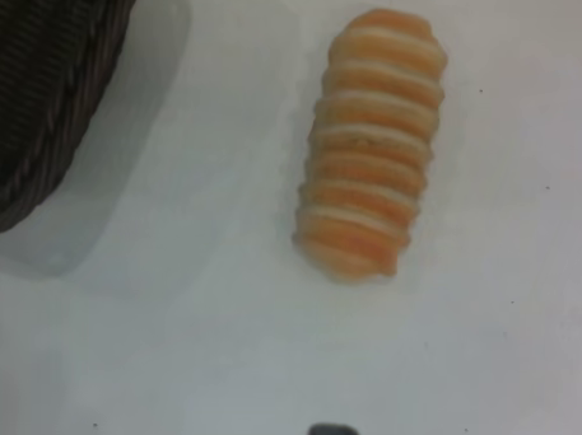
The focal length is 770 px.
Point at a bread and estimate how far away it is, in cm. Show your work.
Position in the image: (372, 140)
Opposite edges: (344, 279), (397, 12)
Size in the image = sqrt((397 - 344)**2 + (279 - 12)**2) = 272 px
True size ~ 14.8 cm
Distance from the camera = focal length * true size / size in the image = 770 * 14.8 / 272 = 41.9 cm
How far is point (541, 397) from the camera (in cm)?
39.6
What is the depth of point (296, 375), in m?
0.41
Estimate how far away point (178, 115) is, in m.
0.45
